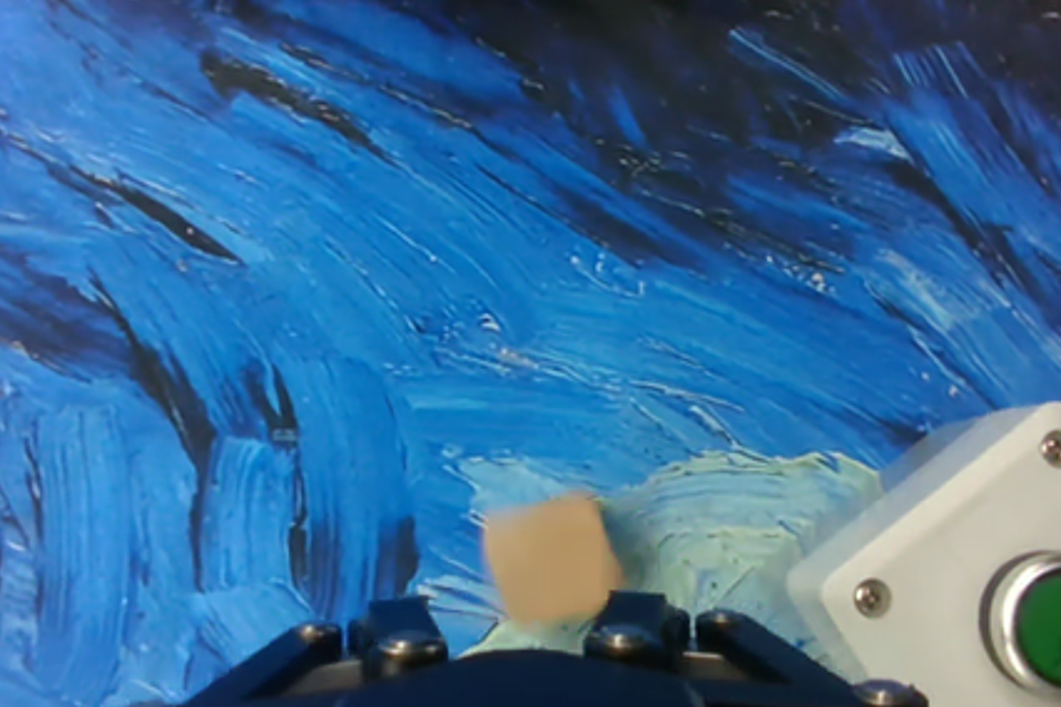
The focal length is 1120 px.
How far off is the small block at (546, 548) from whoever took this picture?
0.273 metres
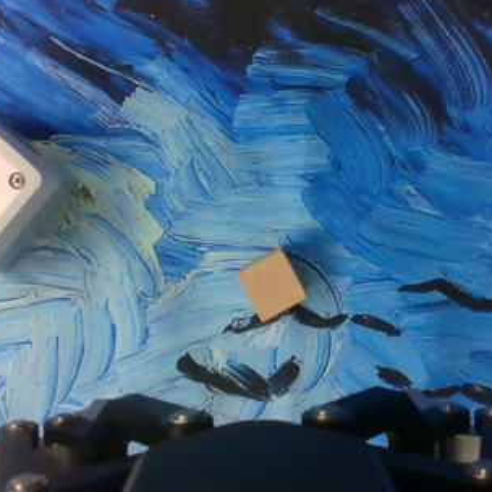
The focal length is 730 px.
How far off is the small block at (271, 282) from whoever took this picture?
0.393 metres
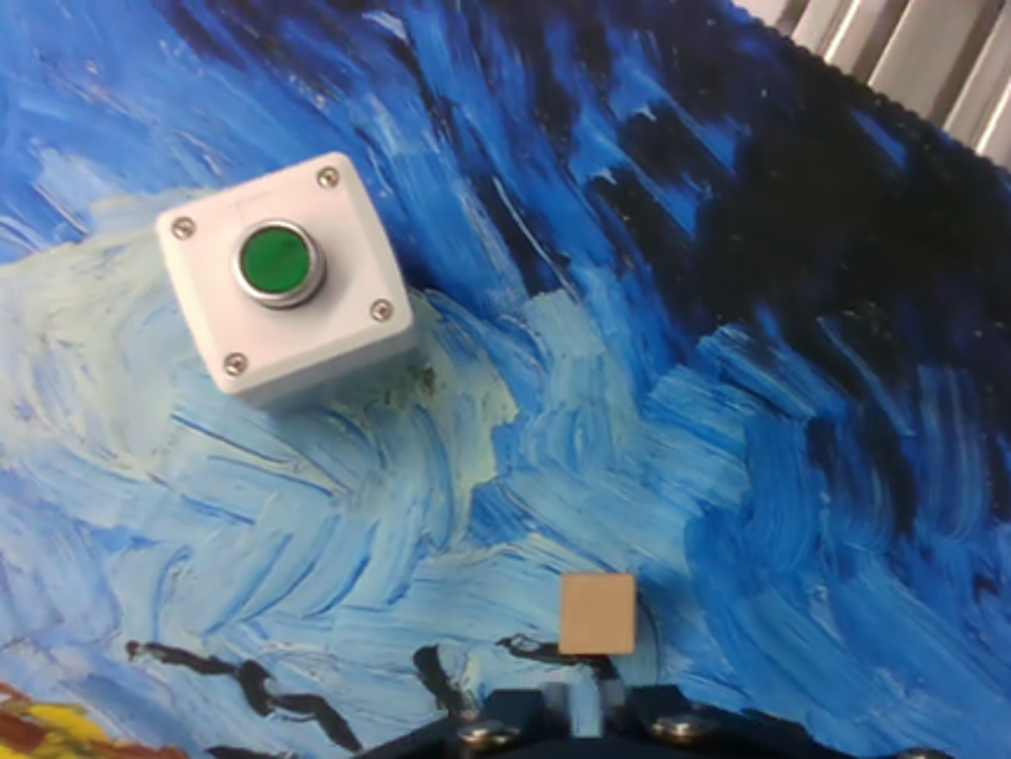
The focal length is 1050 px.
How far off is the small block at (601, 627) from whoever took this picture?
0.402 metres
